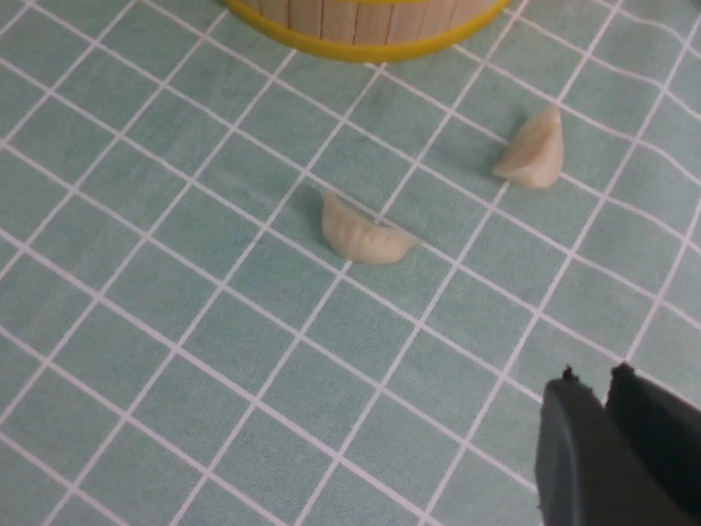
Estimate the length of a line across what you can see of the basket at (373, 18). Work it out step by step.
Physical span ≈ 15.0 cm
Edges: (239, 17), (494, 17)
Span in pixels = 494 - 239 = 255 px
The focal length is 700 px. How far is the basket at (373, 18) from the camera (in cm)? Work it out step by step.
Depth = focal length * physical span / span in pixels = 700 * 15.0 / 255 = 41.2 cm
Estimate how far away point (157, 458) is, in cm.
33.5
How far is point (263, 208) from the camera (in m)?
0.38
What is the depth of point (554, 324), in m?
0.36
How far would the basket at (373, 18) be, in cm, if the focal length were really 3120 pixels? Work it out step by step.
Depth = focal length * physical span / span in pixels = 3120 * 15.0 / 255 = 183.5 cm
